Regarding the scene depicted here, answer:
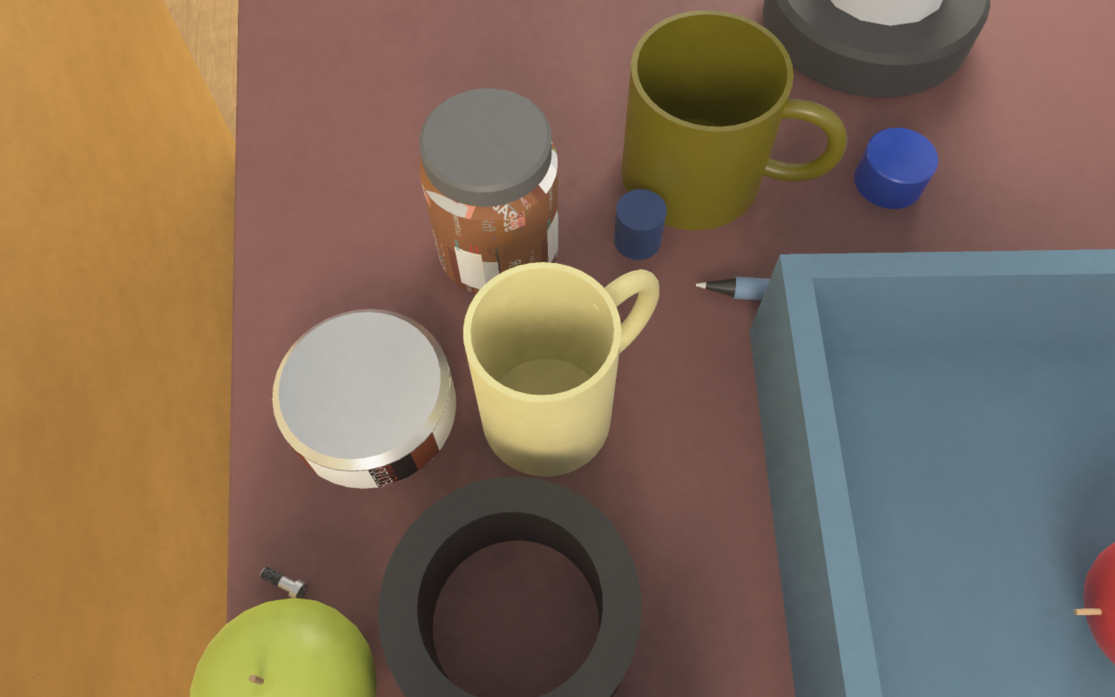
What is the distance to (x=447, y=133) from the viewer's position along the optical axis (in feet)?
1.340

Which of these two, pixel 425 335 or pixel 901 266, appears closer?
pixel 901 266

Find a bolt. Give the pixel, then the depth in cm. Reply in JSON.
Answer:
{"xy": [285, 583], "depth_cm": 40.4}

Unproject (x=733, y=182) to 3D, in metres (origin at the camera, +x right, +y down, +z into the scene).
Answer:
(0.093, -0.087, 0.464)

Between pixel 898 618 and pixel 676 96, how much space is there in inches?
11.97

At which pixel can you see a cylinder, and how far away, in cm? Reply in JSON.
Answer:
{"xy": [895, 168], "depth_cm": 48.6}

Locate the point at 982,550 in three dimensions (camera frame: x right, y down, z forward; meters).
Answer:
(0.199, 0.095, 0.413)

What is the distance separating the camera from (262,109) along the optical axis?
1.778ft

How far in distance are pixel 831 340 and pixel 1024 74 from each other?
0.805 feet

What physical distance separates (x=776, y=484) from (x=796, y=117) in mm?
186

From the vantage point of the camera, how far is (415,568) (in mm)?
367

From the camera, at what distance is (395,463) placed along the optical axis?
408 mm

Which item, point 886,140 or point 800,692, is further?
point 886,140

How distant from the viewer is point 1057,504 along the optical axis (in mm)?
423

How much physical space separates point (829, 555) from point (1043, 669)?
0.442ft

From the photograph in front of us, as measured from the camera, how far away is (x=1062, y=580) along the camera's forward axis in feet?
1.335

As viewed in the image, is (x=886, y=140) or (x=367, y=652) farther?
(x=886, y=140)

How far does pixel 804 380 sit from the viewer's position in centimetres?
37.4

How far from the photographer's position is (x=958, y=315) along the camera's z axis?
431 millimetres
